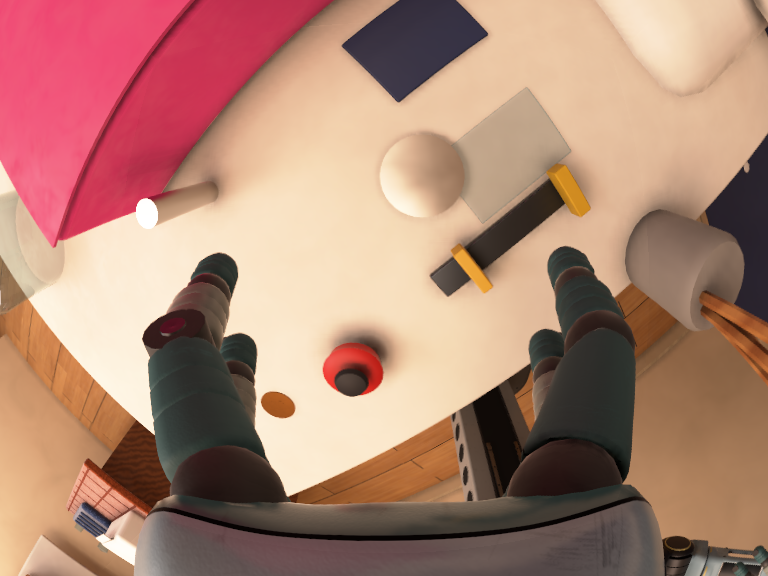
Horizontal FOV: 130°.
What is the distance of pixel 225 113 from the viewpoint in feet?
1.045

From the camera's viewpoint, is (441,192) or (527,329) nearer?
(441,192)

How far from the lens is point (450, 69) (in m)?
0.298

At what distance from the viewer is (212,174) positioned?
347 mm

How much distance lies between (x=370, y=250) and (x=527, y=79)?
266mm

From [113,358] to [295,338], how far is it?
0.385 metres

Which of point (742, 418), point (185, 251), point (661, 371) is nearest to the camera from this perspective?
point (185, 251)

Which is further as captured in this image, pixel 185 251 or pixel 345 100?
pixel 185 251

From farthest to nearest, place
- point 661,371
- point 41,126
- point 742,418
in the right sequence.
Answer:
point 661,371, point 742,418, point 41,126

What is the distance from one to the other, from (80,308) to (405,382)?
580mm

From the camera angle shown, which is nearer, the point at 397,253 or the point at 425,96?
the point at 425,96

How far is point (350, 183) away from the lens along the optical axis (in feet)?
1.153

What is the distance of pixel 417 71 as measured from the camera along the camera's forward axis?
0.296 m

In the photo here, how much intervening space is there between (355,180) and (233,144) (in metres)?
0.149

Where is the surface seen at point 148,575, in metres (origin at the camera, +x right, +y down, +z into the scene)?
(-0.028, 0.034, 0.022)

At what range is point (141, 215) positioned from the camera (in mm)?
246

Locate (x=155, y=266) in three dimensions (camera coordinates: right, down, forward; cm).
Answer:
(-31.8, -3.0, 39.6)

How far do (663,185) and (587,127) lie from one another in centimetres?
14.8

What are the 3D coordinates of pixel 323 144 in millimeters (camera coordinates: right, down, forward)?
(-65, -153, 335)

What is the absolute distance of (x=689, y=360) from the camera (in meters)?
1.174

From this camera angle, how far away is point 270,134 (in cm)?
33.0

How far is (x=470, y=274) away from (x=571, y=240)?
0.476 feet

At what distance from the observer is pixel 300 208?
0.363m
